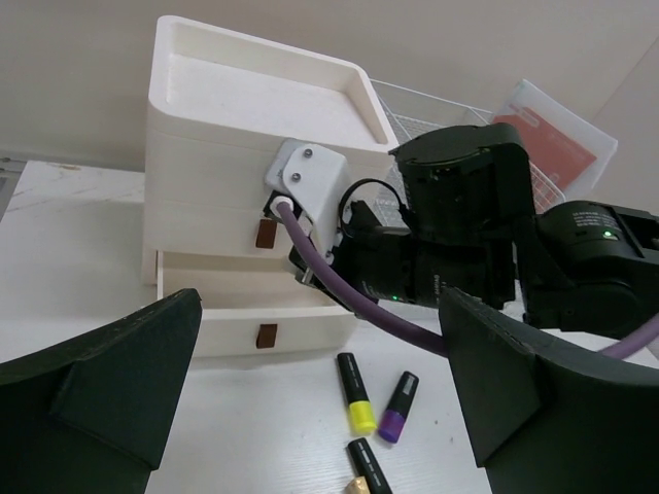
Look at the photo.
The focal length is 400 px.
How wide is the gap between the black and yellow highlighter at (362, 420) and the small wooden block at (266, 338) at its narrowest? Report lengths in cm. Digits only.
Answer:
9
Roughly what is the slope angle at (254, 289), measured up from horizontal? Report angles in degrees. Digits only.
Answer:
10
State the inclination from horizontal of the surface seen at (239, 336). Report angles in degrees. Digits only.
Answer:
87
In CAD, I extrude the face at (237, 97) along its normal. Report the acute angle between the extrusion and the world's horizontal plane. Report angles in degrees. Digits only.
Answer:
90
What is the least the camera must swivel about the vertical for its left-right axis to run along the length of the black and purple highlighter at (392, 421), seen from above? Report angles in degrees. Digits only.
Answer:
62
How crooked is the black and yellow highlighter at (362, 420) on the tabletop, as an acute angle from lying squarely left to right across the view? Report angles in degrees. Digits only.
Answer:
74
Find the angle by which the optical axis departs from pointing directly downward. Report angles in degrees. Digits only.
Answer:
52
